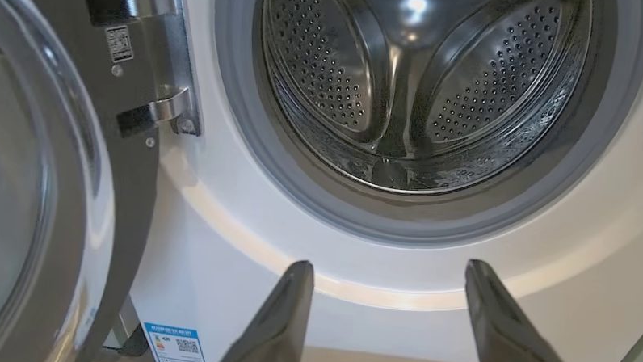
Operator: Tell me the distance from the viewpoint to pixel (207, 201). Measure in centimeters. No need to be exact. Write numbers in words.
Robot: forty centimetres
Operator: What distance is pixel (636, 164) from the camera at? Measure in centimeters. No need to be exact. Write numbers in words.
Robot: thirty centimetres
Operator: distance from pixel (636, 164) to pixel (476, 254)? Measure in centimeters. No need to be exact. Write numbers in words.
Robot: seventeen centimetres
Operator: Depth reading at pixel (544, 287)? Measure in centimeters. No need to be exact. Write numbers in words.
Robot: thirty-seven centimetres
